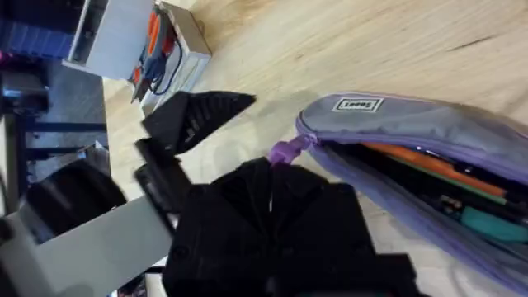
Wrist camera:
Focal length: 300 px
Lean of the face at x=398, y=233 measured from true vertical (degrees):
90 degrees
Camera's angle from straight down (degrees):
44 degrees
